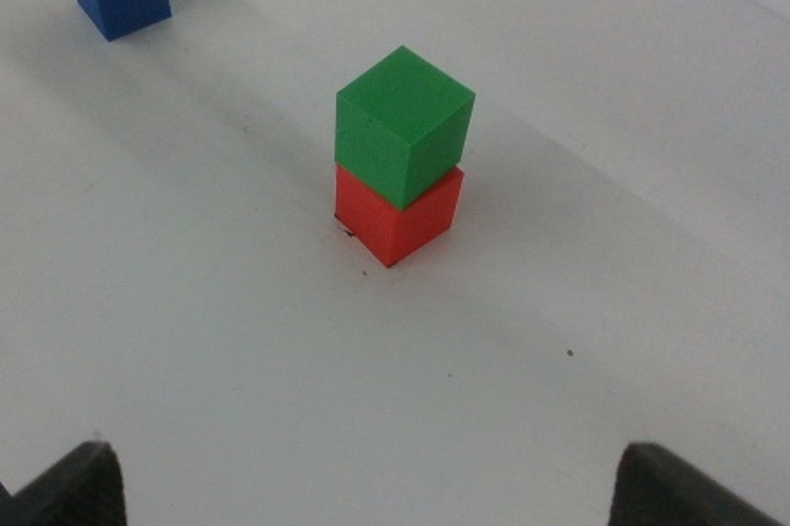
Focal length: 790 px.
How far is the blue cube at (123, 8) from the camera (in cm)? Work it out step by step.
Real size ≈ 5.7 cm
Opposite edges: (85, 8), (169, 8)
Size in the image = 169 - 85 = 84 px
Depth = focal length × real size / size in the image = 790 × 5.7 / 84 = 53.6 cm
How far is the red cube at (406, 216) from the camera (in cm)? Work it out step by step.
Real size ≈ 6.8 cm
Opposite edges: (336, 215), (452, 217)
Size in the image = √((452 - 336)² + (217 - 215)²) = 116 px
Depth = focal length × real size / size in the image = 790 × 6.8 / 116 = 46.3 cm
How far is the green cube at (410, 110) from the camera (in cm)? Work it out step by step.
Real size ≈ 6.8 cm
Opposite edges: (359, 179), (440, 71)
Size in the image = √((440 - 359)² + (179 - 71)²) = 135 px
Depth = focal length × real size / size in the image = 790 × 6.8 / 135 = 39.8 cm
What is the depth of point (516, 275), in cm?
46.2
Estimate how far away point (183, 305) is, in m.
0.448
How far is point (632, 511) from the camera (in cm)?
11.0
